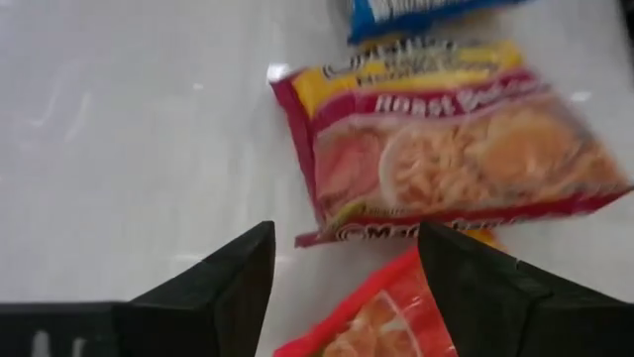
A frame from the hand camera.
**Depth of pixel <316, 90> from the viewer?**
16.3 centimetres

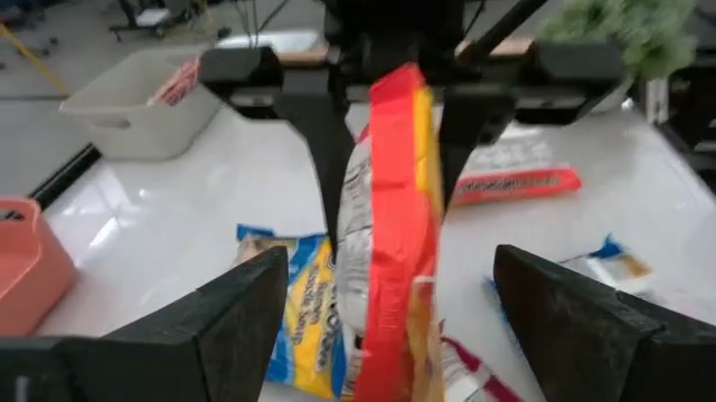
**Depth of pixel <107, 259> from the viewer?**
35.9 centimetres

